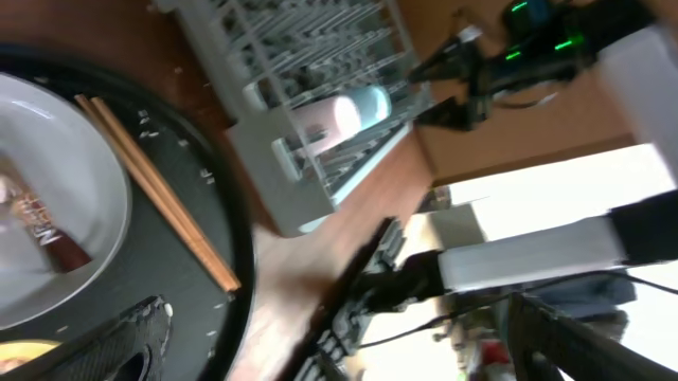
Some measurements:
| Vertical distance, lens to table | 360 mm |
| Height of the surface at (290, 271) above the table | 0 mm |
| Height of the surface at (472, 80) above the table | 262 mm |
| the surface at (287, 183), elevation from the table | 54 mm |
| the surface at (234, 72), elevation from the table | 59 mm |
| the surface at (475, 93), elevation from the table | 258 mm |
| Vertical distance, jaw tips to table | 296 mm |
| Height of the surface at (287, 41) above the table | 29 mm |
